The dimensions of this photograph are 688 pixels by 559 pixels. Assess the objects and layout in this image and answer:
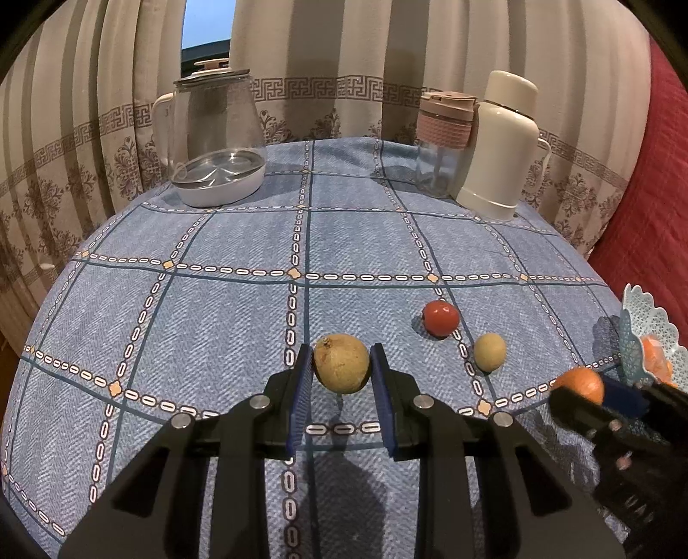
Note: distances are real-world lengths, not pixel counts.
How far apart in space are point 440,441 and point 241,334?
0.502ft

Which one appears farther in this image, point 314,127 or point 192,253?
point 314,127

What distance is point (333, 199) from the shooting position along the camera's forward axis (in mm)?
343

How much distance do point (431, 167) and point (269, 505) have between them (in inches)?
18.41

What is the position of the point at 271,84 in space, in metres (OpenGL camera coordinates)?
(-0.136, 0.391, -0.398)

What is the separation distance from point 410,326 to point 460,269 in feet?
0.328

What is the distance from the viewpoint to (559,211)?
59.3cm

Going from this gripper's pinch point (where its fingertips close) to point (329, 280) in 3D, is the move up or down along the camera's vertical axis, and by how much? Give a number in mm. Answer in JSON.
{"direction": "up", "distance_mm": 38}

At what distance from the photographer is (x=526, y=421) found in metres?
0.133

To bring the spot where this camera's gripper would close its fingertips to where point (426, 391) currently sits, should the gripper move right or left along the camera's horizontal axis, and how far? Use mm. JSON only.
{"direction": "right", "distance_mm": 56}

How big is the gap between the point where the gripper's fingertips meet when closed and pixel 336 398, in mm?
39

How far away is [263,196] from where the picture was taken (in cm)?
35.1

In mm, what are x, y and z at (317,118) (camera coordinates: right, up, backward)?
(-48, 347, -476)

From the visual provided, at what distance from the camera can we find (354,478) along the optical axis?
0.370 feet

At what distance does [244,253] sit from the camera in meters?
0.242

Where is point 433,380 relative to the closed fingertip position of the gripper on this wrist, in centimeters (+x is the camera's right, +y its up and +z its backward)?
(6.2, -3.0, -3.2)

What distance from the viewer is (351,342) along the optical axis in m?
0.114

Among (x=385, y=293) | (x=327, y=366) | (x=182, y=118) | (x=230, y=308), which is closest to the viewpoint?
(x=327, y=366)

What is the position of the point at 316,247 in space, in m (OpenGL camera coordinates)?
(-0.024, 0.036, -0.256)

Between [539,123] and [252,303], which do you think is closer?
[252,303]

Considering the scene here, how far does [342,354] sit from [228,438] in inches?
2.39

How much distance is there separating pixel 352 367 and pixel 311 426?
0.058 meters

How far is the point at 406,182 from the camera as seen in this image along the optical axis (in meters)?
0.425

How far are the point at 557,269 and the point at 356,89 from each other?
1.416ft

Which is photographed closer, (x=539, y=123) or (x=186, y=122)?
(x=186, y=122)

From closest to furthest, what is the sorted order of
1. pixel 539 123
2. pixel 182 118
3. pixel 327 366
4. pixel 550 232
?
pixel 327 366 → pixel 182 118 → pixel 550 232 → pixel 539 123

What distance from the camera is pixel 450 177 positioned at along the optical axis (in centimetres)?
39.4
